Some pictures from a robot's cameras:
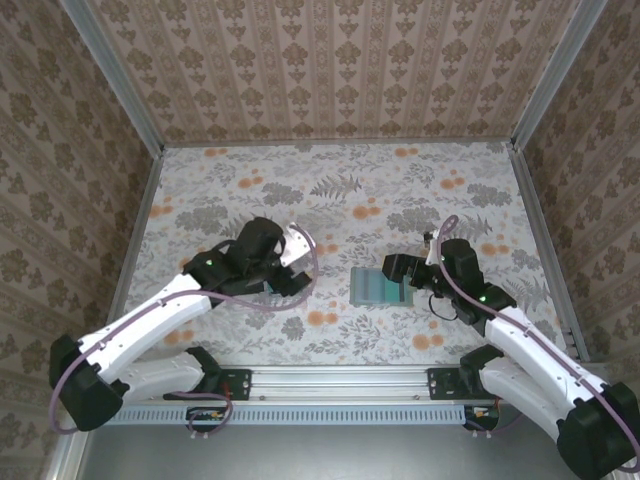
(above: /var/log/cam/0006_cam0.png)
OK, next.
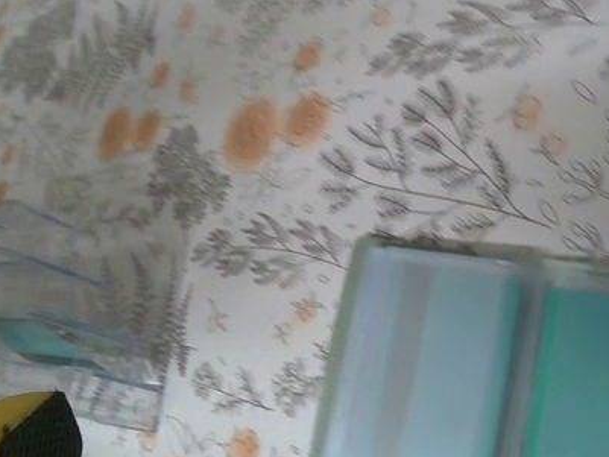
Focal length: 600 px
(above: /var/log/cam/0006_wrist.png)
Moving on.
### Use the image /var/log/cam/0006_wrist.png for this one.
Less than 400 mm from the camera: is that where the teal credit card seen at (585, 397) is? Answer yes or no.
Yes

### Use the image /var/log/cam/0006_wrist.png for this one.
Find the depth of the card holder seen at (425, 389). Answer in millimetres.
216

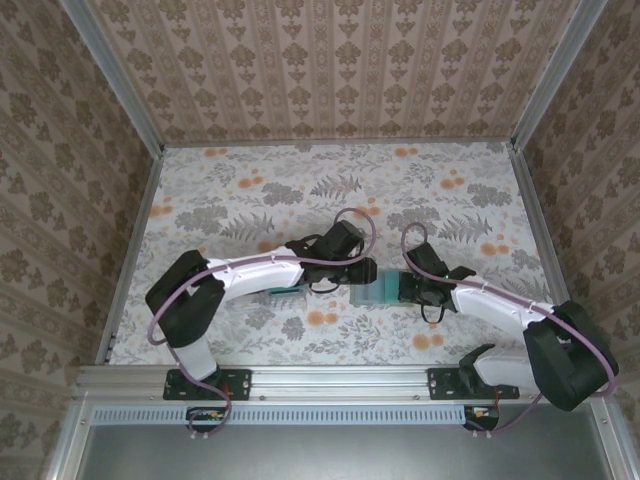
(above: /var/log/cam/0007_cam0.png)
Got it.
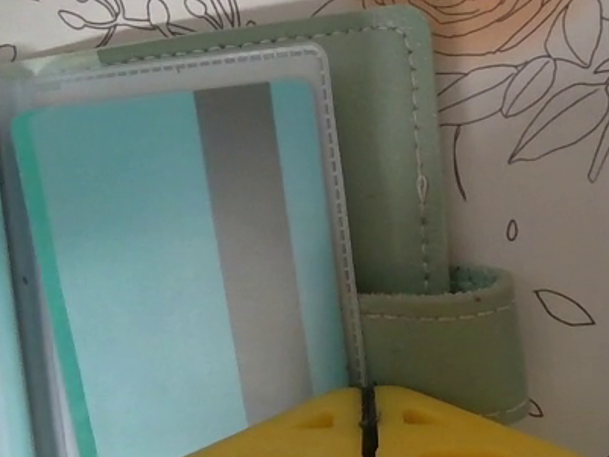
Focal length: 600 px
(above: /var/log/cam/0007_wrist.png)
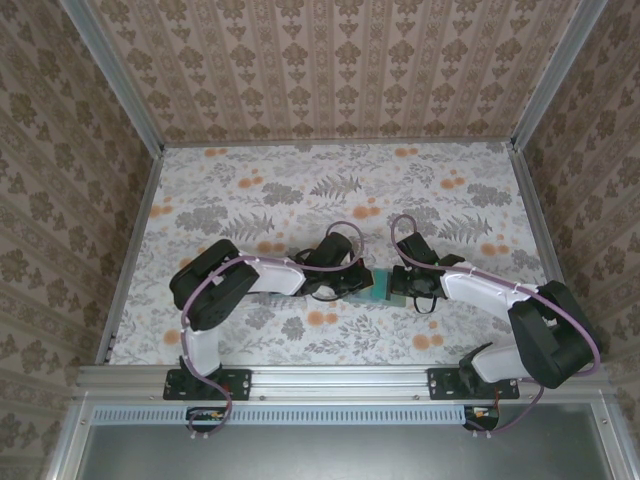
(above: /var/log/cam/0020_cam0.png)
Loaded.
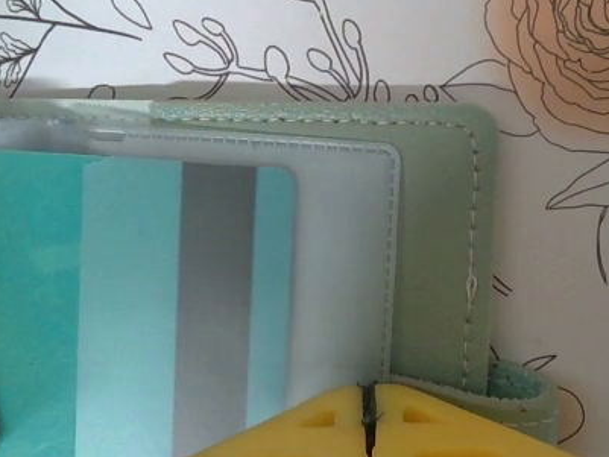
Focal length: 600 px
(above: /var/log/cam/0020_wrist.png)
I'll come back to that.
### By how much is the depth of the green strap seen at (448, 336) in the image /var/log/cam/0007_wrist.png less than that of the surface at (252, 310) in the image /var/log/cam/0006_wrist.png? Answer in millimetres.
212

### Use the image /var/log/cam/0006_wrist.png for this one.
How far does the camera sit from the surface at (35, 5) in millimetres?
606

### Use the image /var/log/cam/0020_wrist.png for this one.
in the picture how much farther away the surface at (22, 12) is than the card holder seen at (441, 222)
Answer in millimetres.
22

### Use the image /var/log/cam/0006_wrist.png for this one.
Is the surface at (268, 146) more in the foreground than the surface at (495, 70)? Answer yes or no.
No

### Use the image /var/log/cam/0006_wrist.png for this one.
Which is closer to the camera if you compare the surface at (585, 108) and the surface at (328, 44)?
surface at (585, 108)

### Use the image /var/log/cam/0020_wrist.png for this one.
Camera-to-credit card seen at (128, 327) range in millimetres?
104

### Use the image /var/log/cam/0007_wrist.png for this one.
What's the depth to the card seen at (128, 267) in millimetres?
98

